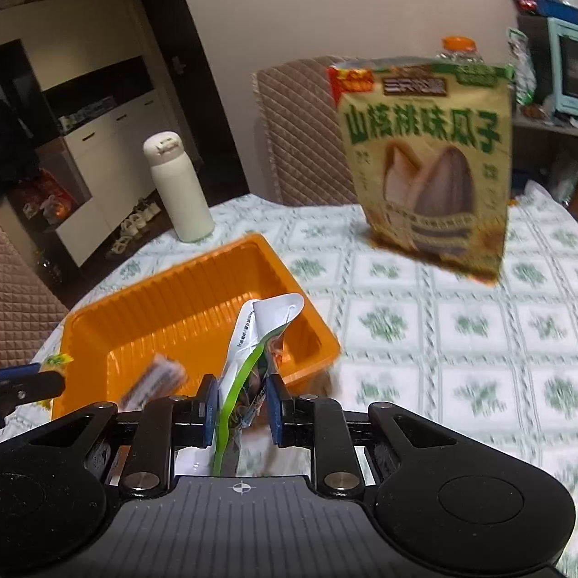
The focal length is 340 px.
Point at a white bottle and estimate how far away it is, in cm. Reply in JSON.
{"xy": [178, 191], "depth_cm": 51.0}
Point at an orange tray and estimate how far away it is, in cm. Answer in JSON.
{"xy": [178, 305], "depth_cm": 41.8}
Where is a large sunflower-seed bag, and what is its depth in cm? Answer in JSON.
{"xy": [434, 168], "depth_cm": 28.6}
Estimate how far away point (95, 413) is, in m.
0.083
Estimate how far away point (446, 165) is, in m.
0.274
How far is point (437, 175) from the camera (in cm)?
28.9
